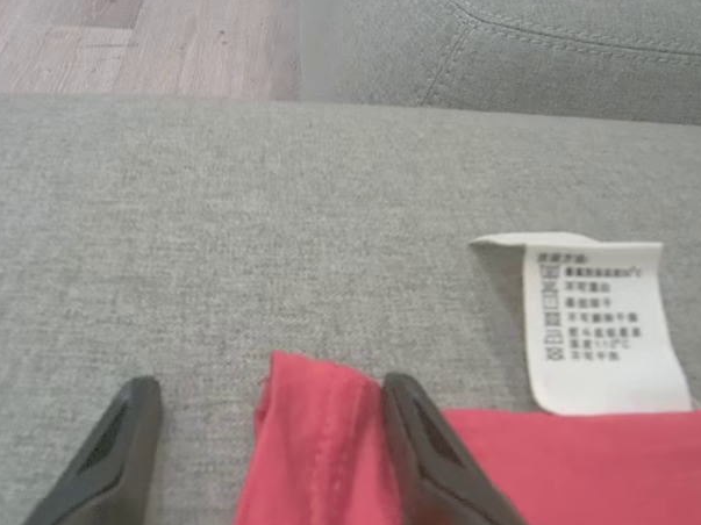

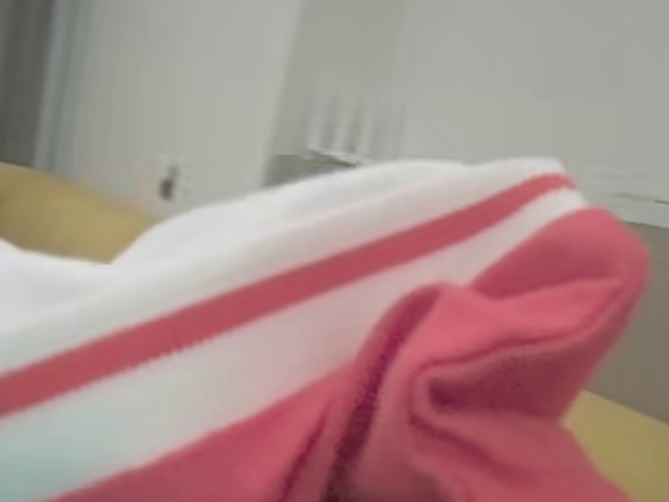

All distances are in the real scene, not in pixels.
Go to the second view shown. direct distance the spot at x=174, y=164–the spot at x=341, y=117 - 56 cm
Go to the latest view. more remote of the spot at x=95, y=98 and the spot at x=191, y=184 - the spot at x=95, y=98
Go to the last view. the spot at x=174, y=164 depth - 235 cm
